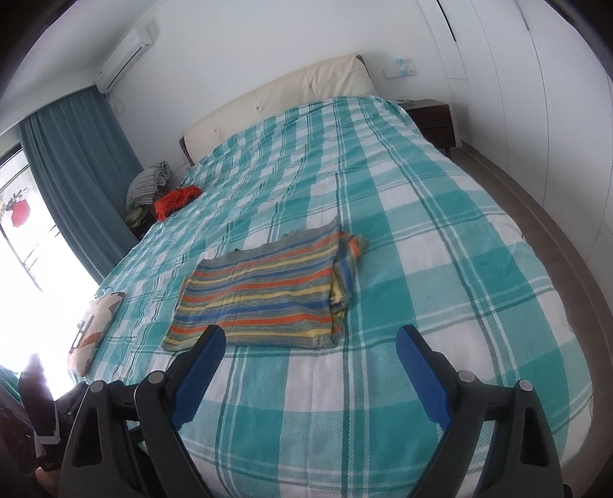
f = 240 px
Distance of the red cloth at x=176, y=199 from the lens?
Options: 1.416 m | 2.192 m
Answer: 1.416 m
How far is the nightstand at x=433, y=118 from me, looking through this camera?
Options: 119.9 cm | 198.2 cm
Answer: 119.9 cm
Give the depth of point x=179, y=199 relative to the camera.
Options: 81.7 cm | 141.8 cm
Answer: 141.8 cm
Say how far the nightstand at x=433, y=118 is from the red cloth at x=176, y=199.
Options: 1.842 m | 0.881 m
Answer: 1.842 m
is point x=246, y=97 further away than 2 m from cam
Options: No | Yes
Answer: No
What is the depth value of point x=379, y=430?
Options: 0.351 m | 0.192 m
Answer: 0.192 m
